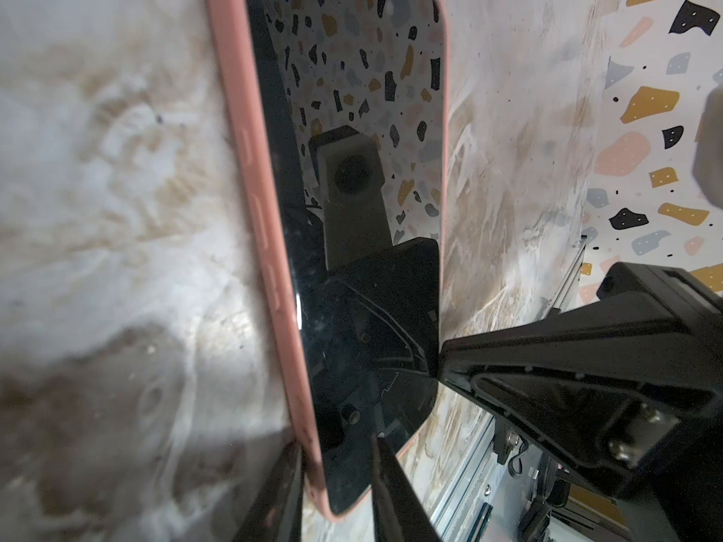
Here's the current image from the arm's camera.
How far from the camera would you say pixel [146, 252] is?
5.5 centimeters
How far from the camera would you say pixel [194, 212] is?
6.0 centimeters
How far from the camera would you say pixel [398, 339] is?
11.3 centimeters
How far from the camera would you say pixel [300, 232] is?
7.4 centimeters
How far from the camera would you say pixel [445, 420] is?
19.0 centimeters
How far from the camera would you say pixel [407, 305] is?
11.4 centimeters
